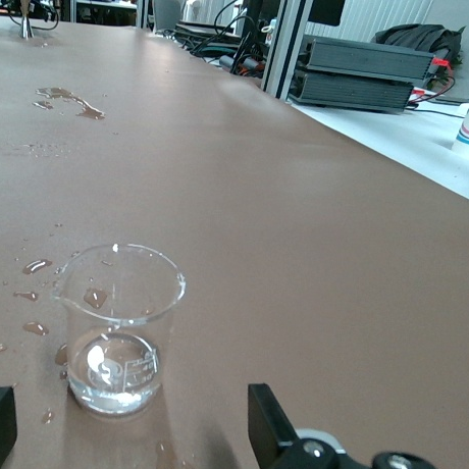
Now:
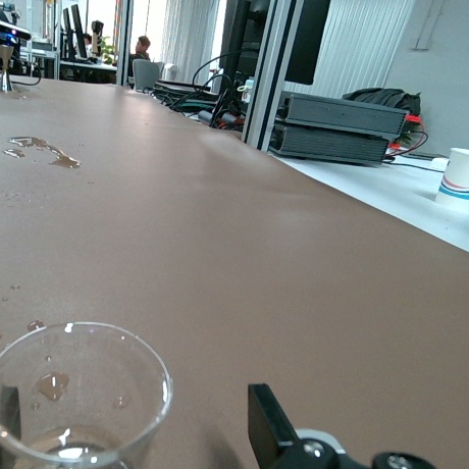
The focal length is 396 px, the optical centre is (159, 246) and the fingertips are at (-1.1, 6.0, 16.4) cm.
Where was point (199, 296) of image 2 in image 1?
[212, 234]
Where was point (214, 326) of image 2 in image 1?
[224, 259]
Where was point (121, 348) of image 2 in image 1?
[149, 262]
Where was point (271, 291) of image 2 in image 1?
[278, 232]
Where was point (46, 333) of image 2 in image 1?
[95, 251]
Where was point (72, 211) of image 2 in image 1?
[101, 160]
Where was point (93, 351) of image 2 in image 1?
[128, 265]
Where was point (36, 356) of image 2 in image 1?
[89, 266]
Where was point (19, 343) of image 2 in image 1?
[78, 256]
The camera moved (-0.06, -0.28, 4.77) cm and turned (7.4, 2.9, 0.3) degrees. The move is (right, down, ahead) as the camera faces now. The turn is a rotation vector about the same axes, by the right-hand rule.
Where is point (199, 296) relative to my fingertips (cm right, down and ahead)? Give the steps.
In image 1: (212, 234)
Lens distortion: small
Without the rotation = (212, 234) rotated by (-7.4, -2.9, -0.3) degrees = (192, 285)
Disparity in y = 285 - 296 = -11 px
Pixels from centre = 285 - 246 = 39 px
Depth = (focal length * move down - pixels from centre * move ahead) / disparity = (396 * (-0.28) - 39 * 4.77) / (-11) = (-110.88 - 186.03) / (-11) = -296.91 / (-11) = 27.0 cm
Right of the camera = (x - centre x) * depth / focal length = (199 - 159) * 27.0 / 396 = 2.7 cm
Down from the camera = (y - centre y) * depth / focal length = (296 - 246) * 27.0 / 396 = 3.4 cm
Offset = (right, down, depth) - fingertips = (2.7, 3.4, 27.0) - (-1.1, 6.0, 16.4) = (3.8, -2.6, 10.6) cm
Between the fingers? no
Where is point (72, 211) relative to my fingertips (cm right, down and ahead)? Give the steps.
In image 1: (101, 160)
Lens distortion: small
Without the rotation = (101, 160) rotated by (-7.4, -2.9, -0.3) degrees = (81, 212)
Disparity in x = 81 - 72 = 9 px, too small to triangulate
Estimated depth ≈ 37.2 cm
Right of the camera = (x - centre x) * depth / focal length = (72 - 159) * 37.2 / 396 = -8.2 cm
Down from the camera = (y - centre y) * depth / focal length = (211 - 246) * 37.2 / 396 = -3.3 cm
Offset = (right, down, depth) - fingertips = (-8.2, -3.3, 37.2) - (-1.1, 6.0, 16.4) = (-7.1, -9.3, 20.8) cm
Between the fingers? no
